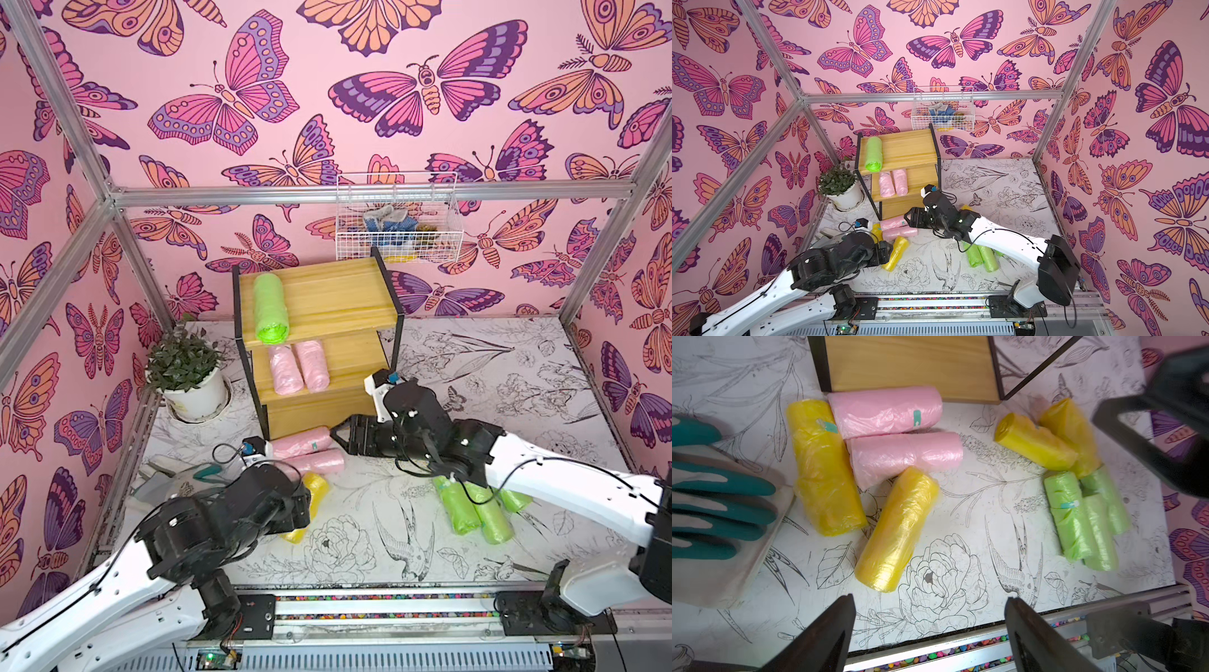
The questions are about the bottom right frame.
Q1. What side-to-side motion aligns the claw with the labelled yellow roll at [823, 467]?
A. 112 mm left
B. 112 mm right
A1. A

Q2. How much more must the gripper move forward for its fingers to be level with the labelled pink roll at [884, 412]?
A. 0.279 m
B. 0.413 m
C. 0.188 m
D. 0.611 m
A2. C

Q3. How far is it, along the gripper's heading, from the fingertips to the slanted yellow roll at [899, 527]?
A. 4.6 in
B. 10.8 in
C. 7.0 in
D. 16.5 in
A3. A

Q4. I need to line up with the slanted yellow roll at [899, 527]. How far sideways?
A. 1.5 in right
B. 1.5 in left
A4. B

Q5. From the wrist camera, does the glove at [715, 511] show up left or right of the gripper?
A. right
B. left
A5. B

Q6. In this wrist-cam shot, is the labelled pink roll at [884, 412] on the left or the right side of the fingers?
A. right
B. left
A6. B

